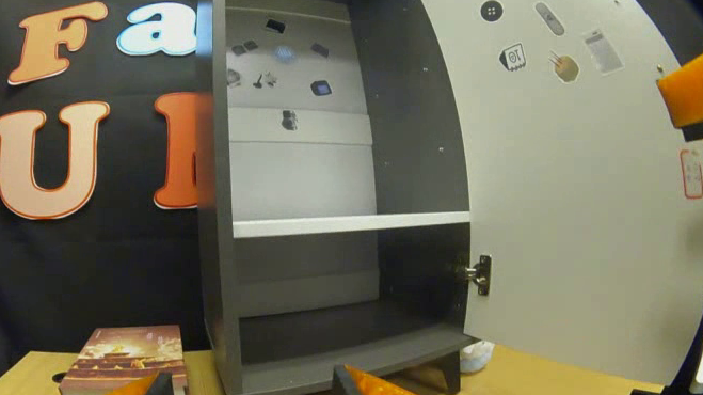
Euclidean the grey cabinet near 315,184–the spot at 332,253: 15.9 centimetres
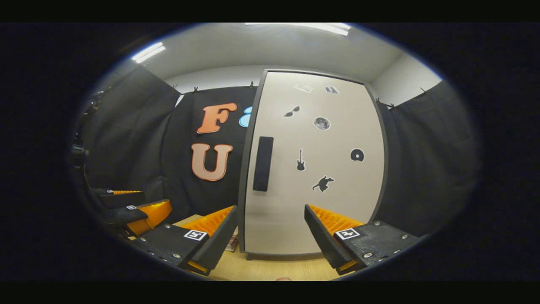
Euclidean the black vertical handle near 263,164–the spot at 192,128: 86.0 centimetres
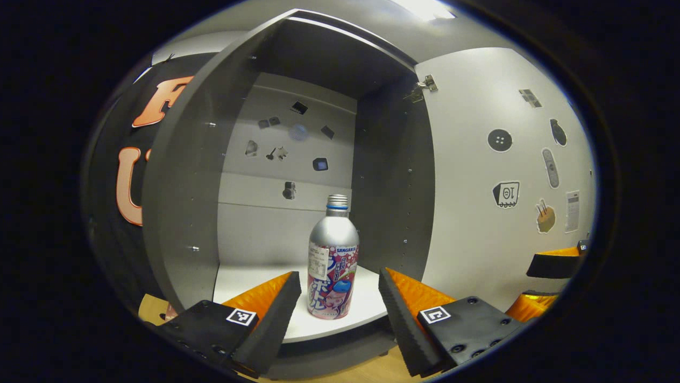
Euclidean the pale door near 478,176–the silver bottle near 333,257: 25.5 centimetres
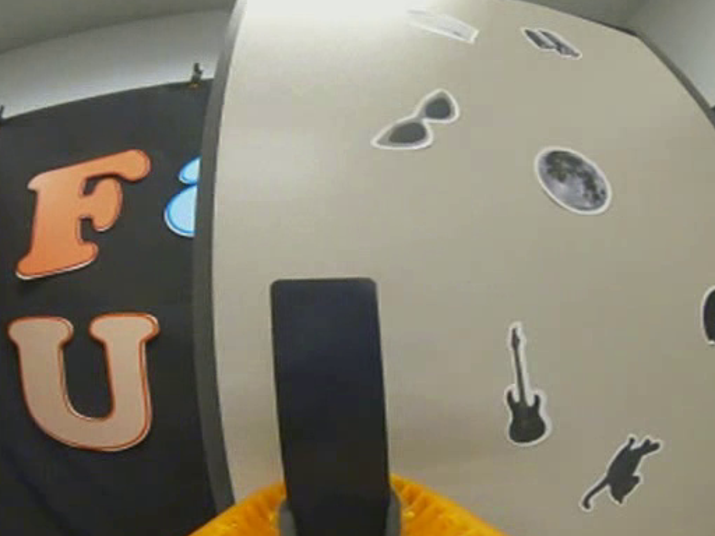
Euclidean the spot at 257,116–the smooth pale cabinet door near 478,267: 12.7 centimetres
